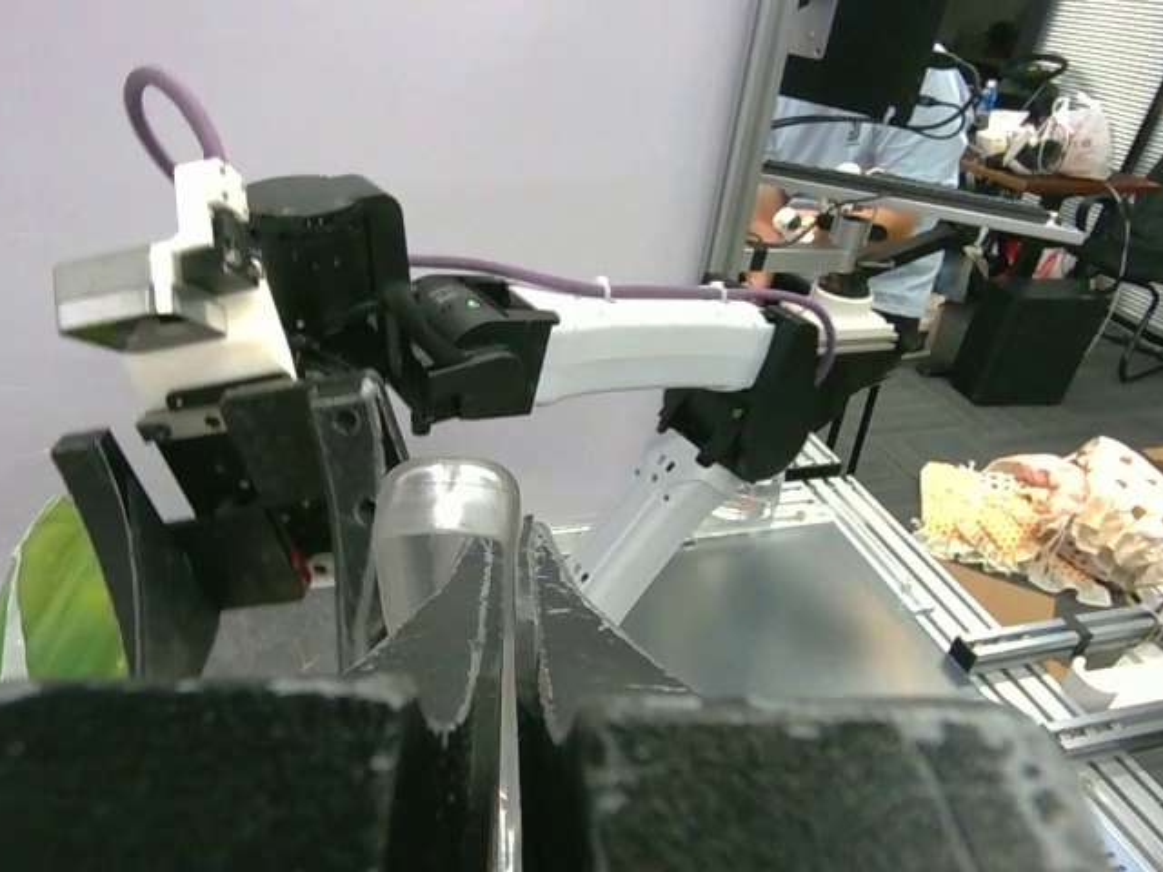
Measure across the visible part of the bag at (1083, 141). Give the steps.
Real size ≈ 28.2 cm
Edges: (1080, 95), (1086, 176)
Size in pixels = √((1086 − 1080)² + (176 − 95)²) = 81 px
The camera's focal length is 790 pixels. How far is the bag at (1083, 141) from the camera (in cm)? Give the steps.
Depth = focal length × real size ÷ size in pixels = 790 × 28.2 ÷ 81 = 275.0 cm
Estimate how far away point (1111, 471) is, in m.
2.148
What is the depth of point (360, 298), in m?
0.350
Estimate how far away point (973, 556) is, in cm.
217.5
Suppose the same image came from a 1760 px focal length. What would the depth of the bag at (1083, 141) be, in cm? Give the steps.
Depth = focal length × real size ÷ size in pixels = 1760 × 28.2 ÷ 81 = 612.7 cm
